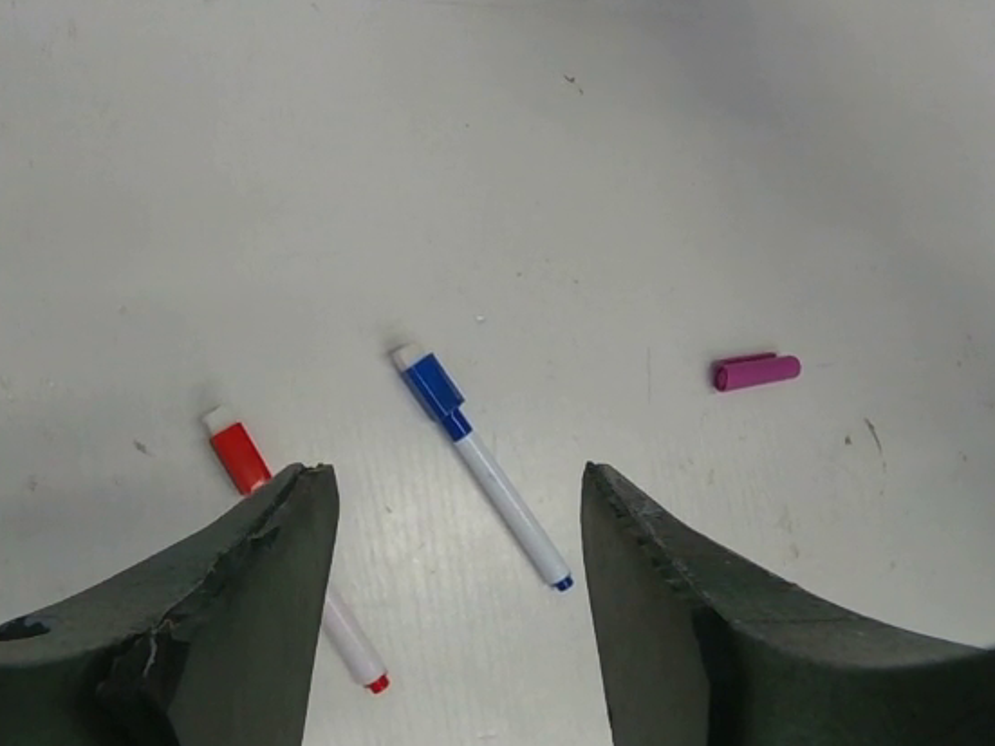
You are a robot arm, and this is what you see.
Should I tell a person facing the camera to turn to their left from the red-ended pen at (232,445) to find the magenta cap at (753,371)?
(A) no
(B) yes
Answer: B
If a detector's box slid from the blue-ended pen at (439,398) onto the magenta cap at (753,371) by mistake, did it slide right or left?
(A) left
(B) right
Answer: B
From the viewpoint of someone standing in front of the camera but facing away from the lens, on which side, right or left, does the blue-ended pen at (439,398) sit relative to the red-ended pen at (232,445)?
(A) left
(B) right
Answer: B
